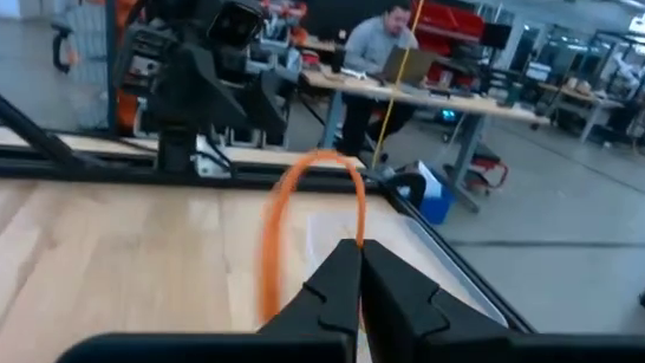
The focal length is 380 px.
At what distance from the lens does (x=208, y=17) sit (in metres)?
0.368

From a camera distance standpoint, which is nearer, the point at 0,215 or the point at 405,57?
the point at 0,215

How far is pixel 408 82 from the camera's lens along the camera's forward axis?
252.9 cm

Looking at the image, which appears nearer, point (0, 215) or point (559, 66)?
point (0, 215)

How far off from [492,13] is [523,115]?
2820 mm

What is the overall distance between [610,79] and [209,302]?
20.512 ft

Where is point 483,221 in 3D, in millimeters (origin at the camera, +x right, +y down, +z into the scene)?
(1138, 285, 2687)

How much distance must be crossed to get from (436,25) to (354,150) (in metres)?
2.428

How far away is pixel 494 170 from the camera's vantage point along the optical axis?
332.5 centimetres

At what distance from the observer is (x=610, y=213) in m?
3.333

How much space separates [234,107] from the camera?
0.315 meters

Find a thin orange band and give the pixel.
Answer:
(360, 199)

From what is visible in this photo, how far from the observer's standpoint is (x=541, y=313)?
1836 millimetres

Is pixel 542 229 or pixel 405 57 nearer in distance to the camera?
pixel 405 57

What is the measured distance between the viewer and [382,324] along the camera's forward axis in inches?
3.09

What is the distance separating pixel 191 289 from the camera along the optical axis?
38.6 cm

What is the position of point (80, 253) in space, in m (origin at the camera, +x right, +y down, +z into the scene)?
(-0.258, 0.077, 0.400)

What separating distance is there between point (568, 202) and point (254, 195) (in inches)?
142.34
